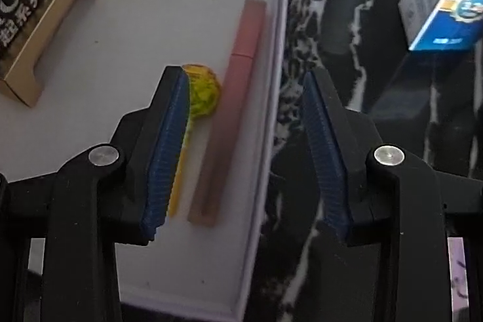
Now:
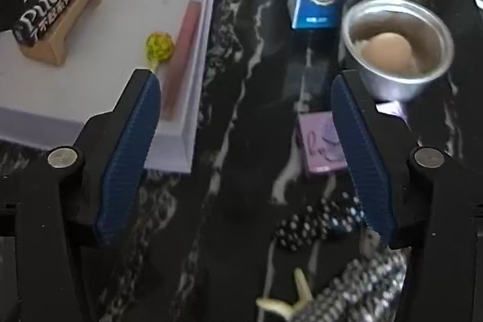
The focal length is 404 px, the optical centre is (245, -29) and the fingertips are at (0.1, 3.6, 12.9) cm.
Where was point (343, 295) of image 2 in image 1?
out of view
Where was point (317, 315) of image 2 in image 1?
out of view
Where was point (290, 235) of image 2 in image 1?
out of view
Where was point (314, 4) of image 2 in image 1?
[454, 21]
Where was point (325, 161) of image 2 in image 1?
[457, 298]
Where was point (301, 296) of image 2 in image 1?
out of view
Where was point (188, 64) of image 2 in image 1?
[245, 120]
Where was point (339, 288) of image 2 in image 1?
out of view
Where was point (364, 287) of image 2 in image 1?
out of view
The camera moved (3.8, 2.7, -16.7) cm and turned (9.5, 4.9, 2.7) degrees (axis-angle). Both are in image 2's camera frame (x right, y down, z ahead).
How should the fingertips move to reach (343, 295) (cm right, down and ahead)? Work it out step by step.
Same point in image 1: out of view, so can't triangulate
Depth by eye: about 17.8 cm
Right of the camera: about 5.8 cm
Down from the camera: about 19.2 cm
From the fingertips = (right, down, depth) - fingertips = (5.8, 19.2, 17.8) - (0.1, 3.6, 12.9) = (5.7, 15.6, 4.9) cm
Between the fingers? no
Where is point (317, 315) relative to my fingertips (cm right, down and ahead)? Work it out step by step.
Same point in image 1: out of view, so can't triangulate
Depth by eye: about 16.3 cm
Right of the camera: about 4.0 cm
Down from the camera: about 19.3 cm
From the fingertips = (right, down, depth) - fingertips = (4.0, 19.3, 16.3) - (0.1, 3.6, 12.9) = (3.9, 15.7, 3.4) cm
Between the fingers? no
